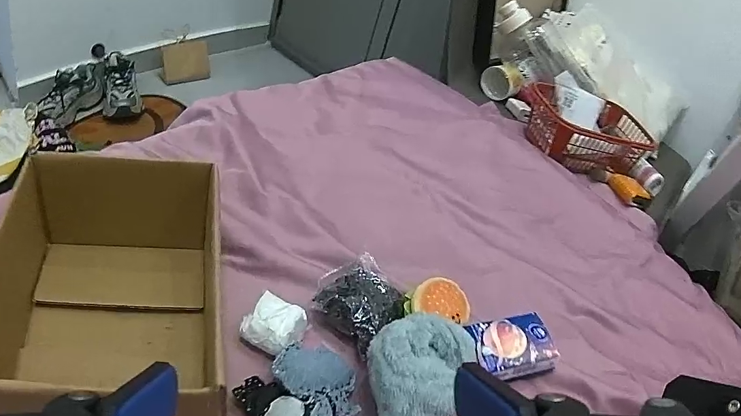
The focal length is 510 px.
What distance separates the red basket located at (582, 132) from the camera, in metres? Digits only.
0.579
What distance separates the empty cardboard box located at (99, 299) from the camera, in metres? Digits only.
0.345
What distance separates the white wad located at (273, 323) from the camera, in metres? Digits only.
0.350
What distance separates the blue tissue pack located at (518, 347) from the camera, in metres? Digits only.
0.359
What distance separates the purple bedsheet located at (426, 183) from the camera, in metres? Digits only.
0.519
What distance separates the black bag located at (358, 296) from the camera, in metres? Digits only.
0.382
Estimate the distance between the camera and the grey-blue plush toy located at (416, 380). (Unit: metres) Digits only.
0.297
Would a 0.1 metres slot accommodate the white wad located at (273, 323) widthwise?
Yes.
